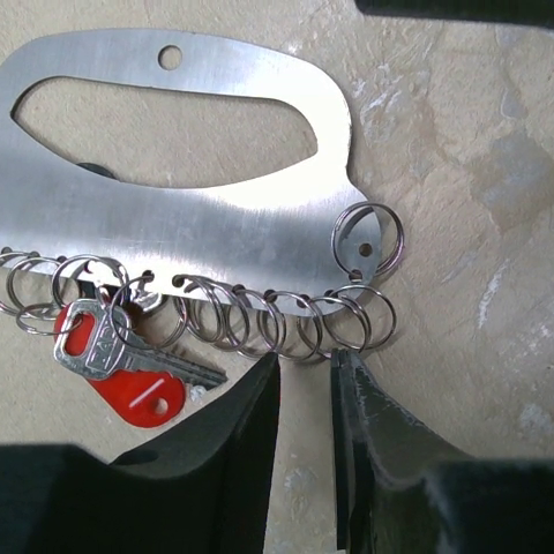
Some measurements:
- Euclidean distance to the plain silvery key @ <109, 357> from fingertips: 64 millimeters
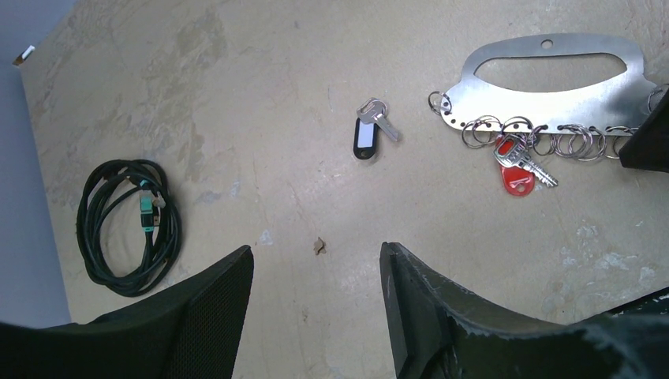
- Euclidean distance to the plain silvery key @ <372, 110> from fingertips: 203 millimeters
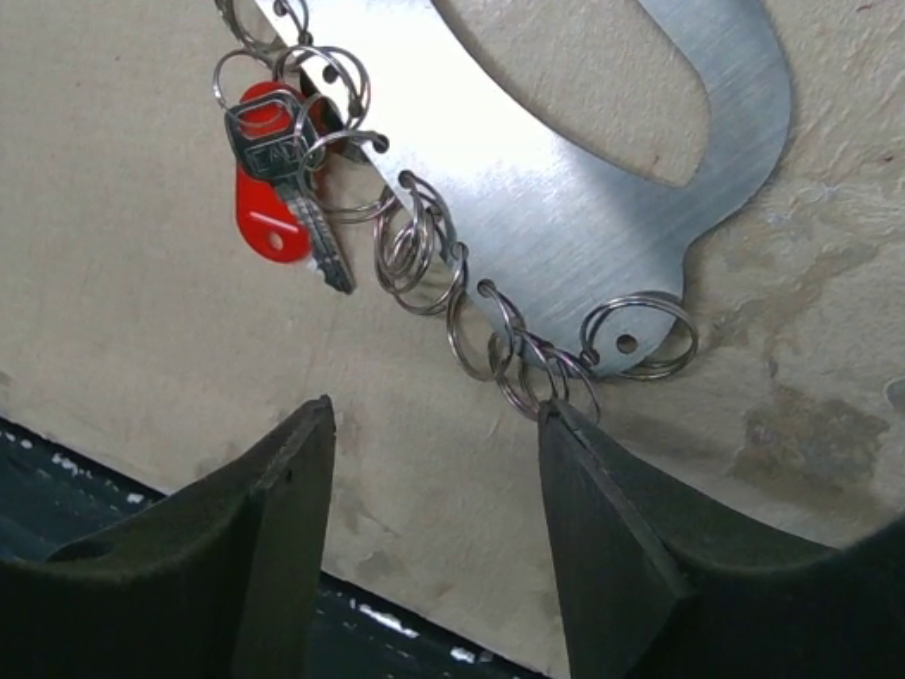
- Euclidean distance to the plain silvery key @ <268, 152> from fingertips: 76 millimeters
